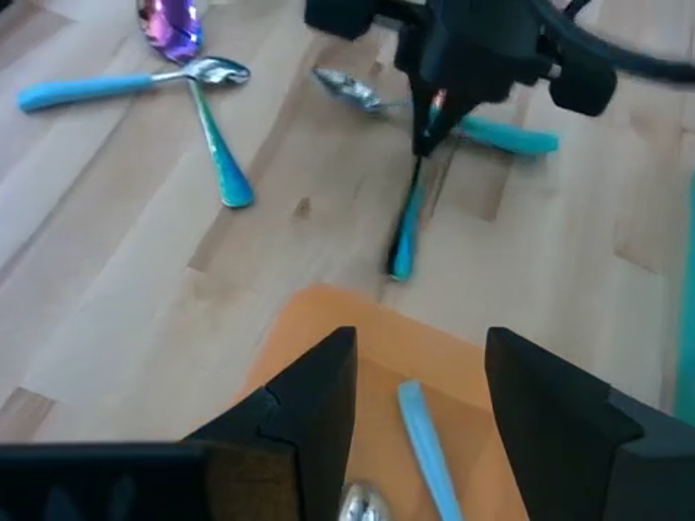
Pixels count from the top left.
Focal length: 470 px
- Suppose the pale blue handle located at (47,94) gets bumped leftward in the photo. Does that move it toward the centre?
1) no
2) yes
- 1
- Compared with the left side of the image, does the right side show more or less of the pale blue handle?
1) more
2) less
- 2
